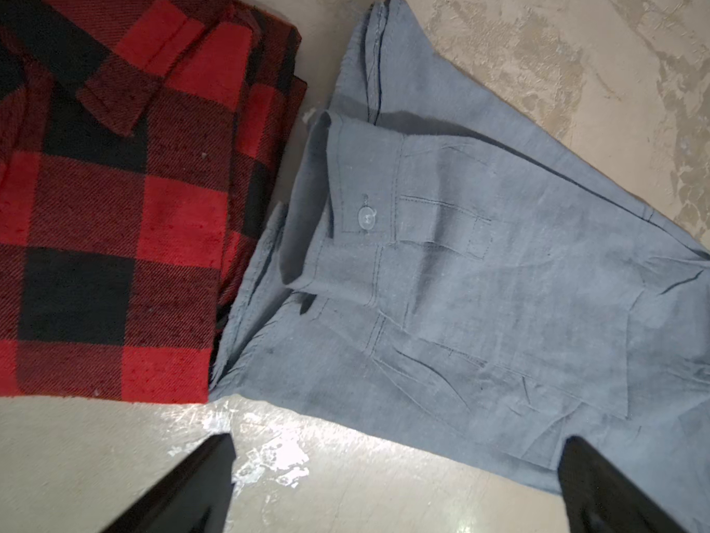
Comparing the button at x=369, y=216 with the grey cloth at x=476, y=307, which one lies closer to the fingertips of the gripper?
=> The button.
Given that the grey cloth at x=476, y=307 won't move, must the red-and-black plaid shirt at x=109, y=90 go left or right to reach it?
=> Right.
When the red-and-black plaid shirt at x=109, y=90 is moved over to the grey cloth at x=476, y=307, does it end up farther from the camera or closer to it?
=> Farther.
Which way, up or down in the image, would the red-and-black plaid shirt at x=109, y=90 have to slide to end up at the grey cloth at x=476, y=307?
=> Down.
